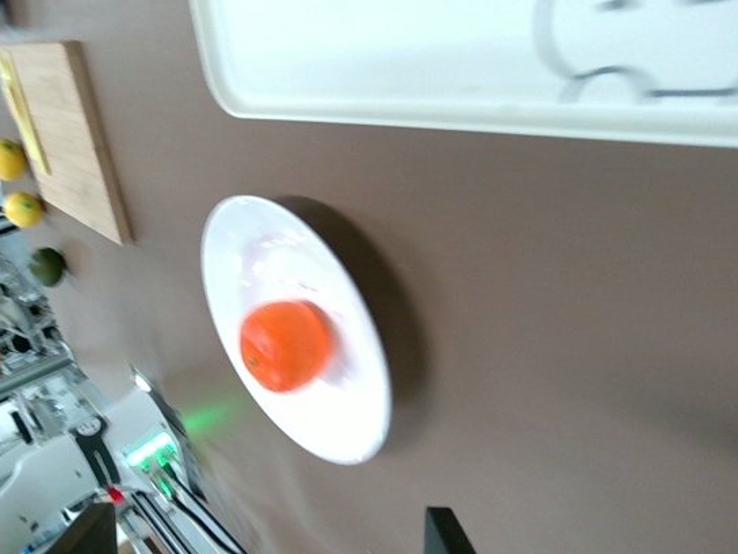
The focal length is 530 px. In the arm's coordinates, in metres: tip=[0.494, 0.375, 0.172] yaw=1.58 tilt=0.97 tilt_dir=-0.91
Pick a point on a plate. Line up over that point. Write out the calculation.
Plate: at (325, 423)
Going straight down, the gripper lands at: (555, 305)
Offset right in the image: about -0.139 m
Offset up in the image: about -0.180 m
Image right, in the arm's axes = (cos(yaw), sin(yaw)) = (cos(1.58), sin(1.58)) = (-0.009, 1.000)
Image up, in the arm's axes = (-sin(yaw), cos(yaw)) = (-1.000, -0.009)
Move = offset right * image right + offset up * image up = -0.139 * (-0.009, 1.000) + (-0.180) * (-1.000, -0.009) = (0.181, -0.137) m
Target = tip + move = (0.494, 0.375) + (0.181, -0.137) = (0.675, 0.238) m
Distance to move = sqrt(0.181^2 + (-0.137)^2) = 0.227 m
Lined up before moving (within 0.02 m)? 0.227 >= 0.02, so no
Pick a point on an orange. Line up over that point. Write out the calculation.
Orange: at (286, 346)
Going straight down, the gripper lands at: (555, 305)
Offset right in the image: about -0.156 m
Offset up in the image: about -0.095 m
Image right, in the arm's axes = (cos(yaw), sin(yaw)) = (cos(1.58), sin(1.58)) = (-0.009, 1.000)
Image up, in the arm's axes = (-sin(yaw), cos(yaw)) = (-1.000, -0.009)
Move = offset right * image right + offset up * image up = -0.156 * (-0.009, 1.000) + (-0.095) * (-1.000, -0.009) = (0.096, -0.155) m
Target = tip + move = (0.494, 0.375) + (0.096, -0.155) = (0.590, 0.220) m
Distance to move = sqrt(0.096^2 + (-0.155)^2) = 0.182 m
Lined up before moving (within 0.02 m)? 0.182 >= 0.02, so no
